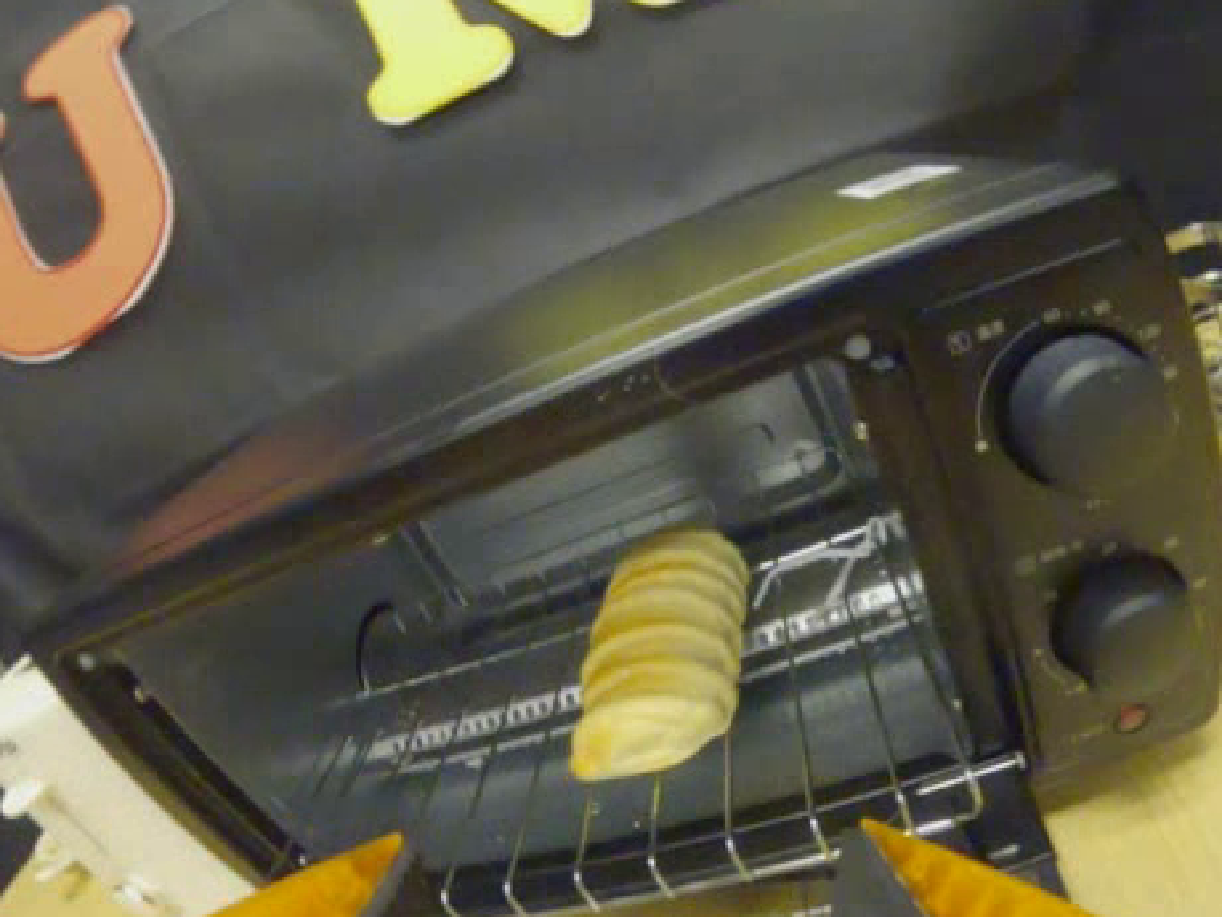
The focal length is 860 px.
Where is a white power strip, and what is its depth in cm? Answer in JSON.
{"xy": [65, 780], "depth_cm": 25.1}
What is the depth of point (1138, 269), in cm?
14.3
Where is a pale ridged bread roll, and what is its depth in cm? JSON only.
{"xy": [657, 655], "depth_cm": 23.3}
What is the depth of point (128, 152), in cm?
56.9
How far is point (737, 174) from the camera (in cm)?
57.1
